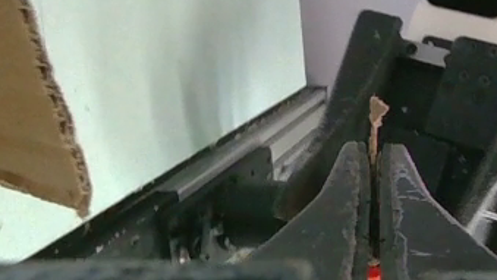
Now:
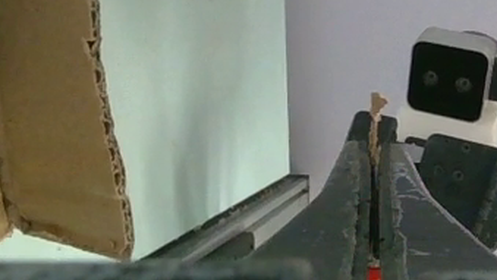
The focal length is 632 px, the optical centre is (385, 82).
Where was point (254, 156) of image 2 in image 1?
[268, 68]
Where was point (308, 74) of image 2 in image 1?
out of view
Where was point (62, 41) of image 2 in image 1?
out of view
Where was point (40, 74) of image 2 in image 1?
out of view
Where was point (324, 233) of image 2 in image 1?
on the gripper
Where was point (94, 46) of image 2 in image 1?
out of view
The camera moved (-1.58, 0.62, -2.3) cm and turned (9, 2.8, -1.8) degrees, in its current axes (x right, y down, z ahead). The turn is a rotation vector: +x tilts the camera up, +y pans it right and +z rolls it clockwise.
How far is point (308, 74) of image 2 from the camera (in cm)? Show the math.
Match in image 1: out of view, so can't triangulate
Depth by eye ≈ 85.6 cm
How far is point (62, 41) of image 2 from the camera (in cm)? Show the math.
Match in image 1: out of view, so can't triangulate
Depth by eye ≈ 17.4 cm
